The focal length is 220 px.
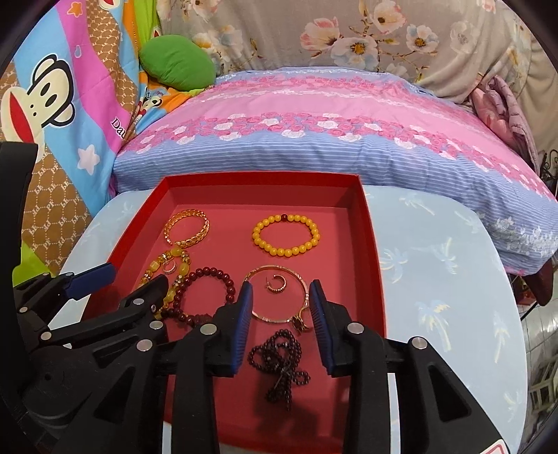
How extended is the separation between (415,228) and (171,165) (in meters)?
0.39

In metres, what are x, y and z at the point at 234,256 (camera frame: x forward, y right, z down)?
(0.218, -0.047, 0.022)

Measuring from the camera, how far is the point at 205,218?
246 mm

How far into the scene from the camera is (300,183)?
235 mm

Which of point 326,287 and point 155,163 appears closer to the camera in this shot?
point 326,287

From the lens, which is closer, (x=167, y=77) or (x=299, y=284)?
(x=299, y=284)

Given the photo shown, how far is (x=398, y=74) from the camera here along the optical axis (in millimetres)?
703

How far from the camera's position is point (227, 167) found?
329mm

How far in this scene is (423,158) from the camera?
0.907 feet

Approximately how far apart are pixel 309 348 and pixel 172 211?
0.24 metres

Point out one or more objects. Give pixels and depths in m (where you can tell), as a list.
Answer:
- red tray [370, 244]: 0.164 m
- bunched dark bead strand [279, 363]
- table [446, 279]: 0.175 m
- thin rose-gold bangle [276, 316]

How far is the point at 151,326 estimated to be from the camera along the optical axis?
79 millimetres

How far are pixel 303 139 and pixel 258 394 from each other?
32.5cm

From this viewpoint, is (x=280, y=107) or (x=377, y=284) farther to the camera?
(x=280, y=107)

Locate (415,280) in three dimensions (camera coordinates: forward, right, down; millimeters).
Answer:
(181, 133, 45)

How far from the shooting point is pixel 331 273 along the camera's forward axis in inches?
7.74

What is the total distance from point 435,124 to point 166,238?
0.62 meters

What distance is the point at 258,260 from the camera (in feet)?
0.70
